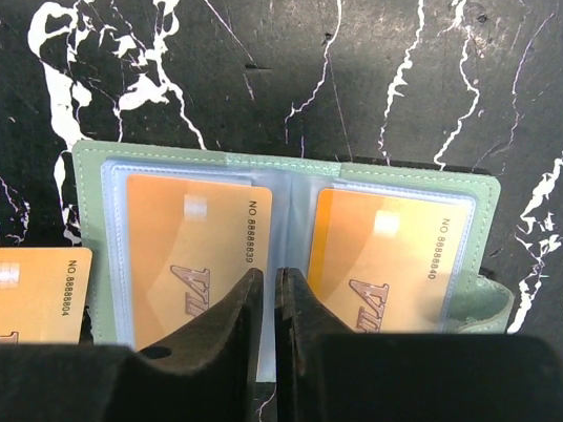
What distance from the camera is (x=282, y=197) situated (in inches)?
6.00

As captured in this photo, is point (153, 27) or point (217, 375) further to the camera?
point (153, 27)

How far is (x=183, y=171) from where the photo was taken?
155 millimetres

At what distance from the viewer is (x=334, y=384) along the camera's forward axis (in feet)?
0.116

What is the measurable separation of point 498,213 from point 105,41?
6.19 inches

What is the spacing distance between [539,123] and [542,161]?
0.045ft

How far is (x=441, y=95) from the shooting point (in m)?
0.144

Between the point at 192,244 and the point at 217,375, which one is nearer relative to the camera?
the point at 217,375

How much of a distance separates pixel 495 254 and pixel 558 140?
47mm

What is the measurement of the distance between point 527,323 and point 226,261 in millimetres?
128

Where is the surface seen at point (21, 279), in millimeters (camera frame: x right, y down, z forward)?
(-93, 25, 148)

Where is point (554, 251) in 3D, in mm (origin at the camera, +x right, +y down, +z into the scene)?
(106, 16, 157)

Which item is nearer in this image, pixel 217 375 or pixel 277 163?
pixel 217 375

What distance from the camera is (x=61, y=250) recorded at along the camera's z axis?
15.5 centimetres

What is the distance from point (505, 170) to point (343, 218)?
0.203ft

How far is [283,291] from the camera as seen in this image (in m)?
0.117

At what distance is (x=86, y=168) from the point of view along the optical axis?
16.1 cm

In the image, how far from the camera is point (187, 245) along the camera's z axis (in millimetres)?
154

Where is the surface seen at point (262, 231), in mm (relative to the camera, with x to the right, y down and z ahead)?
(-7, 8, 150)

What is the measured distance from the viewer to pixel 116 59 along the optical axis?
0.496 ft

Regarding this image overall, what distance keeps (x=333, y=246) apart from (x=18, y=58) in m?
0.134
